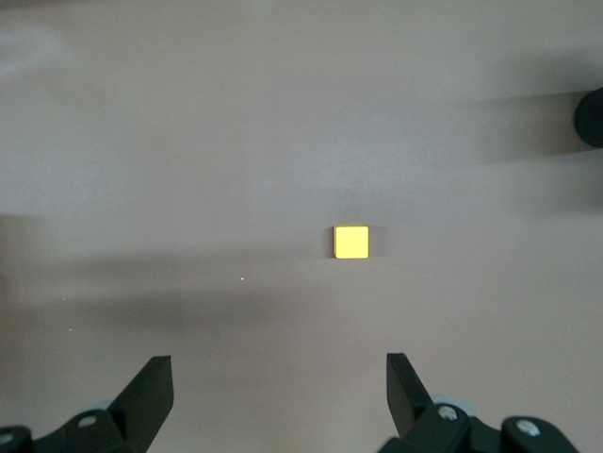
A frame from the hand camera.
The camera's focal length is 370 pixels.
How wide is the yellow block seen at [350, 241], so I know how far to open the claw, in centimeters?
5.2

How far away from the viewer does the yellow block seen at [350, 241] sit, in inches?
22.1

